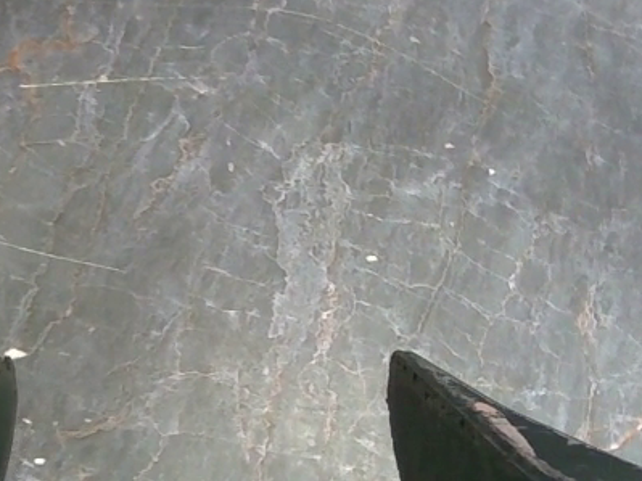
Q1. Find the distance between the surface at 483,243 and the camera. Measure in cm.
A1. 34.1 centimeters.

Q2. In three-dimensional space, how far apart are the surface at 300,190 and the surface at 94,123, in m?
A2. 0.096 meters.

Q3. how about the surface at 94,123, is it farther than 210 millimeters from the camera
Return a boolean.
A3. True

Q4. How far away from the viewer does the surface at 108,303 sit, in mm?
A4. 273 millimeters.

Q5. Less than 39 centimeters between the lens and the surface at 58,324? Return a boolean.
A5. True

